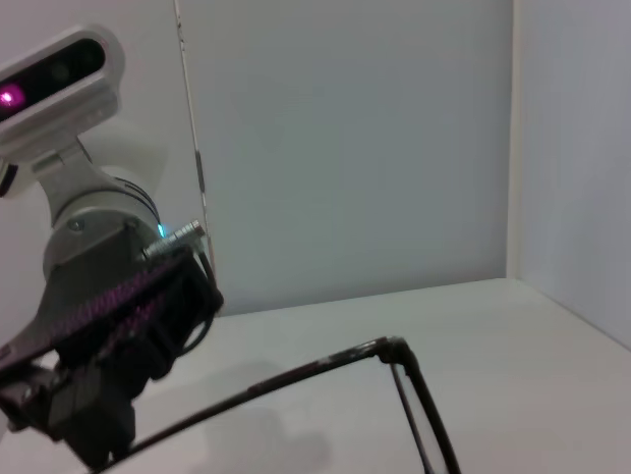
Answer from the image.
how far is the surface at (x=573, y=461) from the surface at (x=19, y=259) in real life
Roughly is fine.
56 cm
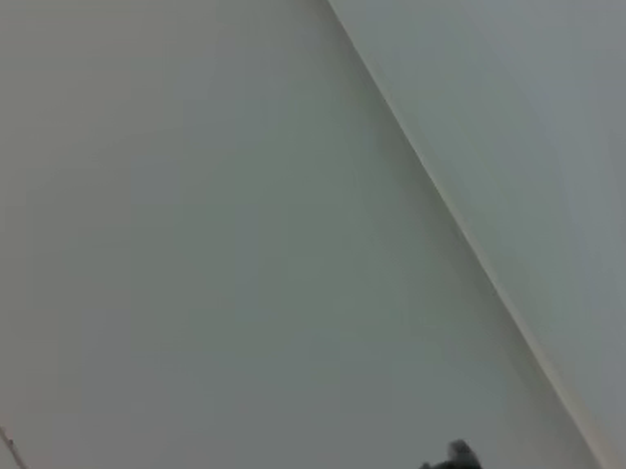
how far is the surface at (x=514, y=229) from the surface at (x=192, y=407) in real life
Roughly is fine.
27 cm
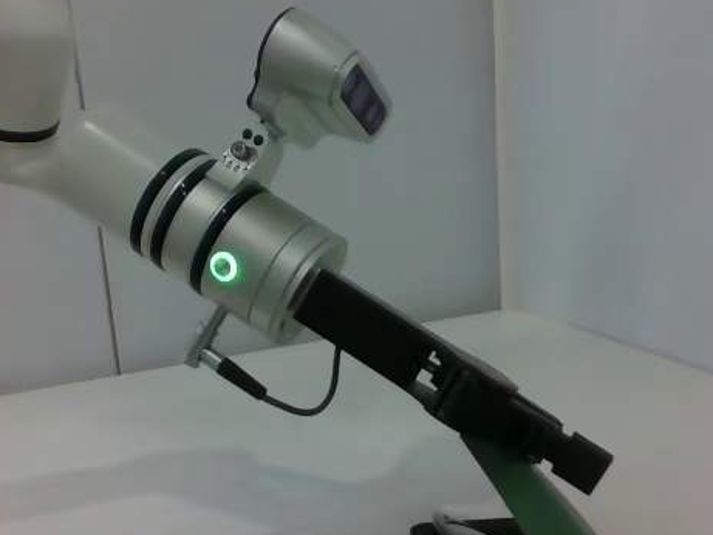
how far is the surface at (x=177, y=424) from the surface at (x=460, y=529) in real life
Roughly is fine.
28 cm
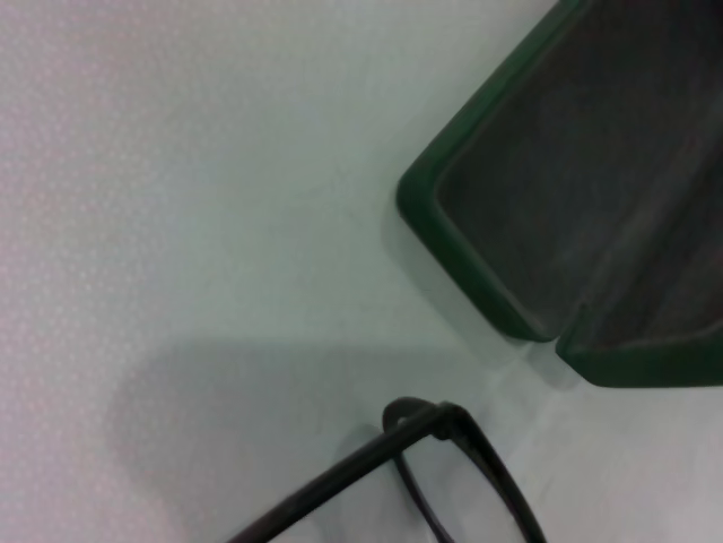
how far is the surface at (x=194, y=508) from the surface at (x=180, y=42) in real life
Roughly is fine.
11 cm
